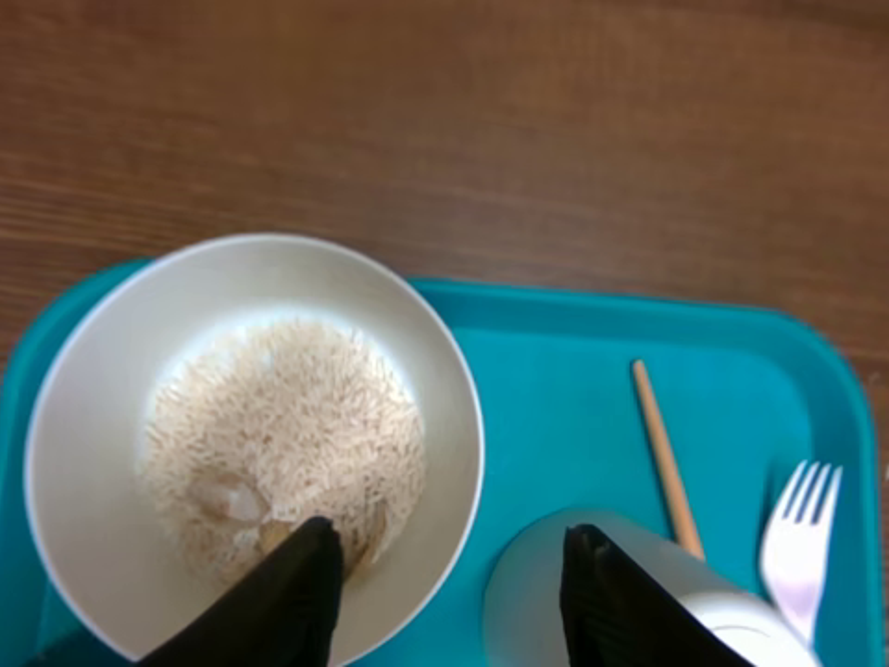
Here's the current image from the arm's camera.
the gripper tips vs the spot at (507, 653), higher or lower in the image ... higher
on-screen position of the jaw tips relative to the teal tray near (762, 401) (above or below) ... below
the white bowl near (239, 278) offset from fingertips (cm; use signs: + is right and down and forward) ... -6, -1, 10
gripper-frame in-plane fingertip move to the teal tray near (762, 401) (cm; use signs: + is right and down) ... 12, 6
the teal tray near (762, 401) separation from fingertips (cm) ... 19
